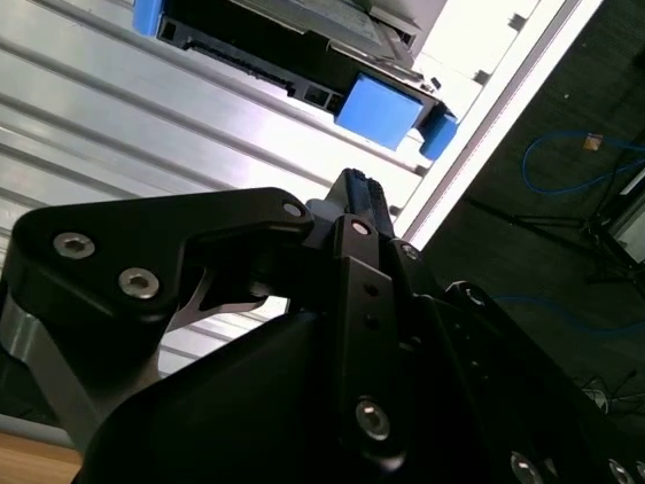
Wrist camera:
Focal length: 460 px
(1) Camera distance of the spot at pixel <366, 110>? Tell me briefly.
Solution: Estimated at 16.0cm.
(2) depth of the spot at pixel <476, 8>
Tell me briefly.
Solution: I'd say 28.4cm.
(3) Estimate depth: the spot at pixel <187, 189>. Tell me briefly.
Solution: Its depth is about 35.8cm.
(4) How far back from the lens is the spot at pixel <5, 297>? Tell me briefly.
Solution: It's 7.6cm away.
